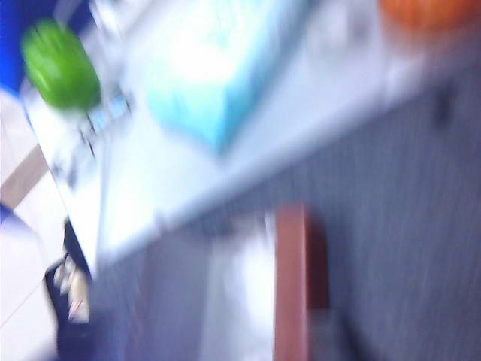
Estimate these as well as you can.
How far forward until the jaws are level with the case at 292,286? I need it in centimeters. 6.6 cm
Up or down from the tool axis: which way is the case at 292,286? Down
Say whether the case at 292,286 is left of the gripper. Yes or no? No
